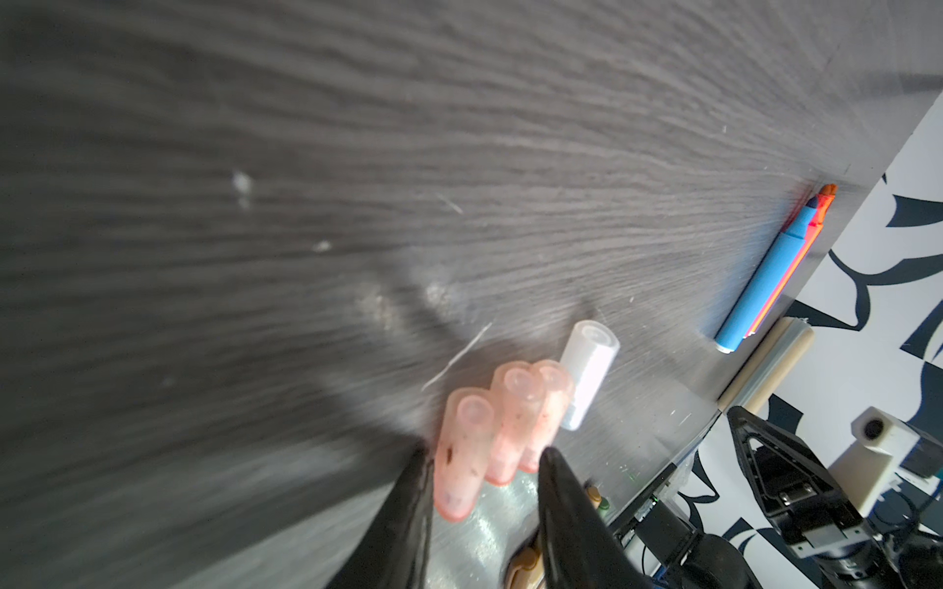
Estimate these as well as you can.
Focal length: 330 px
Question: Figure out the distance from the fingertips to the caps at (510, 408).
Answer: About 2.0cm.

